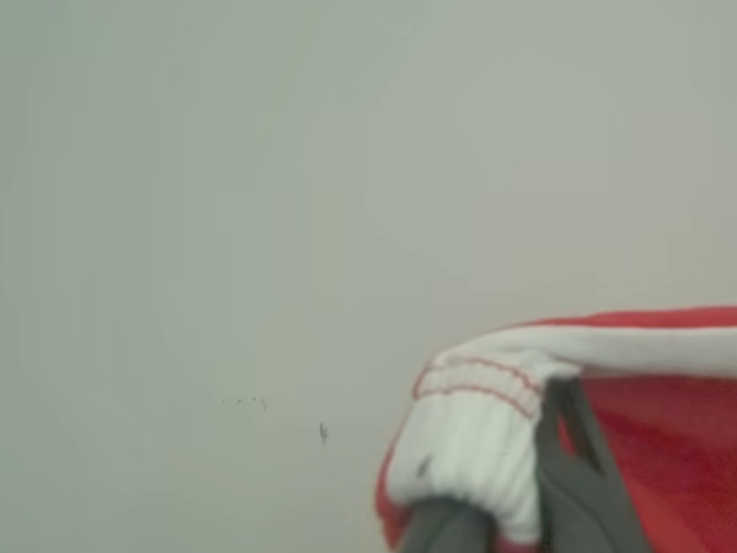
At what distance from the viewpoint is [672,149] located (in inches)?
12.47

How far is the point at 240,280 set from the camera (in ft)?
0.947

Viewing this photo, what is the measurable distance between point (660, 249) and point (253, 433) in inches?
8.32

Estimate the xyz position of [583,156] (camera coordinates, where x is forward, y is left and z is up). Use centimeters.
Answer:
(30.9, -10.4, 6.0)

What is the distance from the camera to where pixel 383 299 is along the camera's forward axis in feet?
0.965

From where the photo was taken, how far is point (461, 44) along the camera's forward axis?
0.304 metres

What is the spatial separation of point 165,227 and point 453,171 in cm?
12.3

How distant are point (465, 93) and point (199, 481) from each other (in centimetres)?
20.7

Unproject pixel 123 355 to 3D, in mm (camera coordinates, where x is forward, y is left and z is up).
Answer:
(286, 97, -32)

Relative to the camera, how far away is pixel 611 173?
12.24 inches

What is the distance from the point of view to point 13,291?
11.07 inches

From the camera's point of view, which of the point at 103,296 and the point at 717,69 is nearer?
the point at 103,296

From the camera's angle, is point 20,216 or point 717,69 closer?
point 20,216

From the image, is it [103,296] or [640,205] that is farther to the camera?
[640,205]

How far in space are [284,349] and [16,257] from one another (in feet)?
0.348

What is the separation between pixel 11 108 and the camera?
11.03 inches

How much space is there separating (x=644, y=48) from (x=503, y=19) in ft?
0.249

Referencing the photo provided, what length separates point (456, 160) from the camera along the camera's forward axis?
11.82 inches

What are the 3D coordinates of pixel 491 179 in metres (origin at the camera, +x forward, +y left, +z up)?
(0.303, -0.057, 0.046)

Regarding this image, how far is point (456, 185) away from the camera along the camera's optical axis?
0.985 ft

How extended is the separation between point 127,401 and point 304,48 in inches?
6.64
